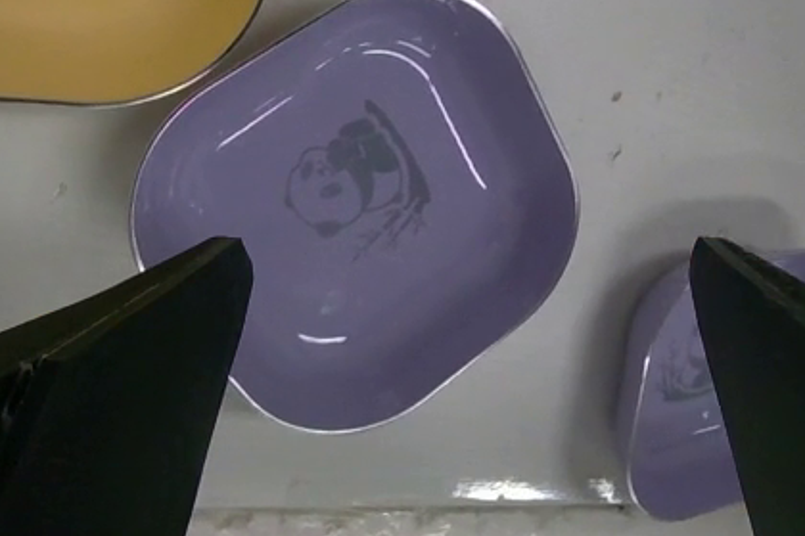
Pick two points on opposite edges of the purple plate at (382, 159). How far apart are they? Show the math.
Physical size ≈ 14.1 cm
Edge pixels: (253, 59), (483, 351)
Size in pixels = √((483 − 253)² + (351 − 59)²) = 372 px
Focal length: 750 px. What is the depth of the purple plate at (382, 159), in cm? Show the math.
Distance from the camera = focal length × physical size / size in pixels = 750 × 14.1 / 372 = 28.4 cm
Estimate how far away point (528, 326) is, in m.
0.346
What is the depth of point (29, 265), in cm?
24.0
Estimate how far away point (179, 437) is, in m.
0.117
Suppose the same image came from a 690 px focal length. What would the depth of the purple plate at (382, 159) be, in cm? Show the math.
Distance from the camera = focal length × physical size / size in pixels = 690 × 14.1 / 372 = 26.2 cm
